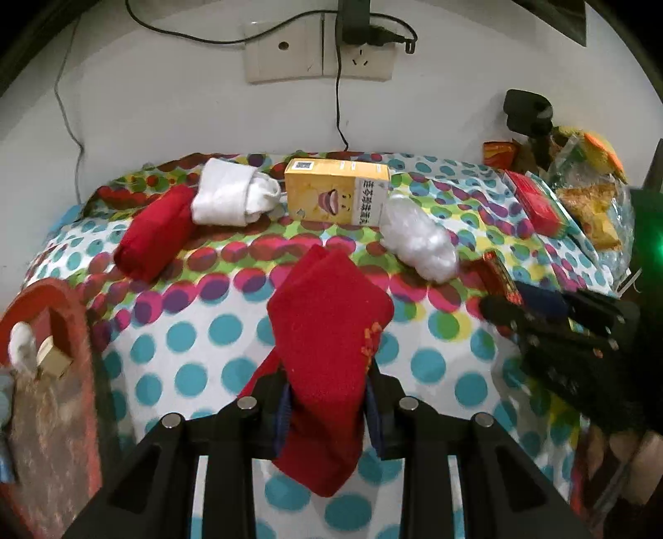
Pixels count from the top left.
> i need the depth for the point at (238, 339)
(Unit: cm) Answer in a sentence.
From the viewpoint of this photo, the point at (238, 339) is 15.5 centimetres away.
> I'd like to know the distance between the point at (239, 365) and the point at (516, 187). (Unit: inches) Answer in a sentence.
The point at (516, 187) lies at a distance from the point at (239, 365) of about 14.6 inches.
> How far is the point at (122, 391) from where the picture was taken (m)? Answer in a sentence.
The point at (122, 391) lies at roughly 0.124 metres from the camera.
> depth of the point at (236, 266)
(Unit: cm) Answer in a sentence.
The range from the camera to the point at (236, 266) is 19.4 centimetres.
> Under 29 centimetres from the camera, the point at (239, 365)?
yes
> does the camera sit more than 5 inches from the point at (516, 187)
yes
